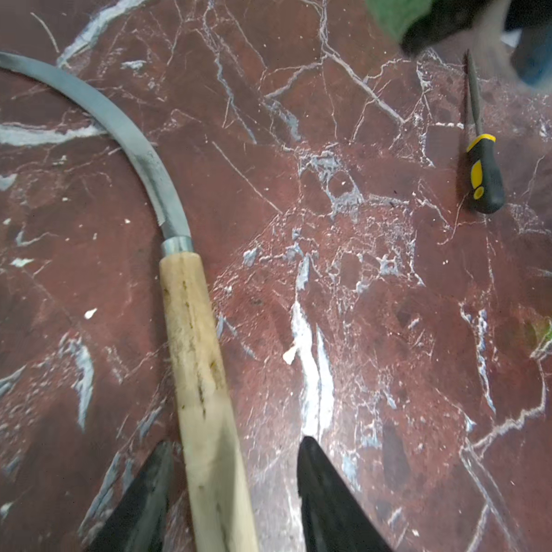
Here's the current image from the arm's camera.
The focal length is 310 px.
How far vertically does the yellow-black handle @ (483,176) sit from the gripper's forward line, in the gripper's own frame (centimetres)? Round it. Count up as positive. +5
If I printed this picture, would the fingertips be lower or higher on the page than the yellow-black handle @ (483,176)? lower
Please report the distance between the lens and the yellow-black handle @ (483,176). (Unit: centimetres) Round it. 22
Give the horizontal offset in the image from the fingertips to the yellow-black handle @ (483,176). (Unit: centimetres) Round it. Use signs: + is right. +17
